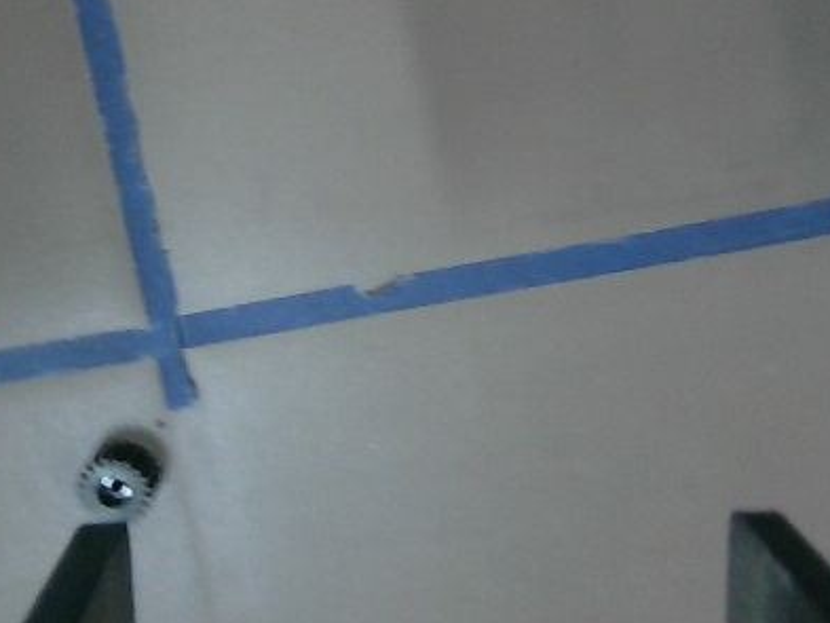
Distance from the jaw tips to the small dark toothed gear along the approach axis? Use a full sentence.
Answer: The along-axis distance from the fingertips to the small dark toothed gear works out to 125 millimetres.
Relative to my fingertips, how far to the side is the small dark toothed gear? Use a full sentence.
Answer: To be in line with the small dark toothed gear, the fingertips should slide 80 millimetres left.
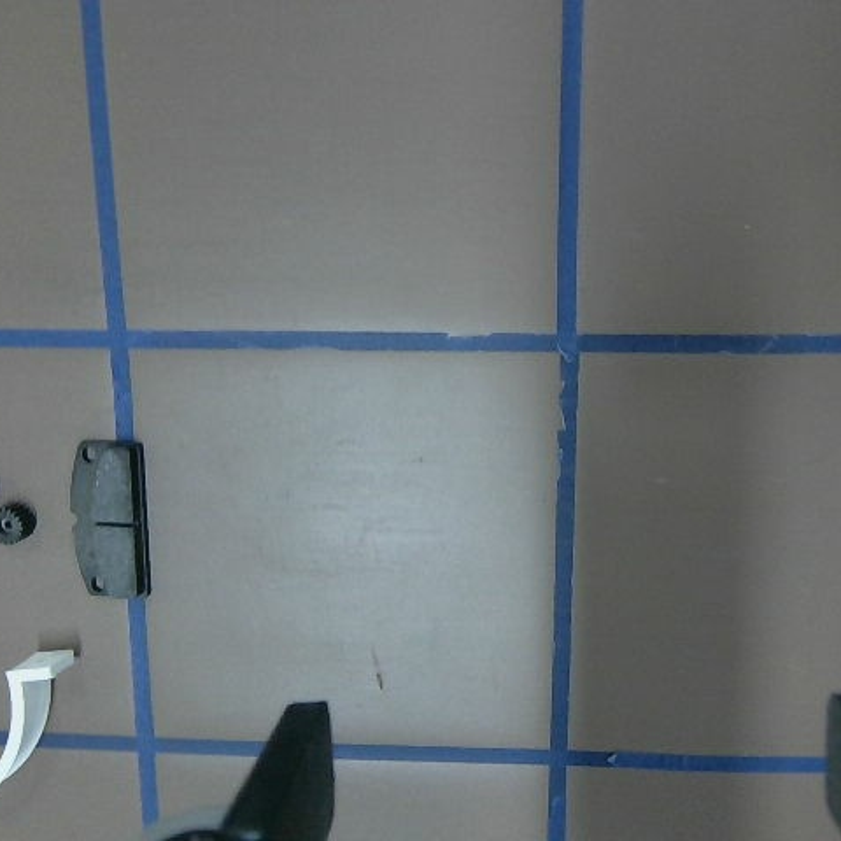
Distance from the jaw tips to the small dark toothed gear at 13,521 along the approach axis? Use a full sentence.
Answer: The along-axis distance from the fingertips to the small dark toothed gear at 13,521 works out to 282 millimetres.
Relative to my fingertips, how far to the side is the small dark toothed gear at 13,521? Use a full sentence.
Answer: To be in line with the small dark toothed gear at 13,521, the fingertips should slide 289 millimetres left.
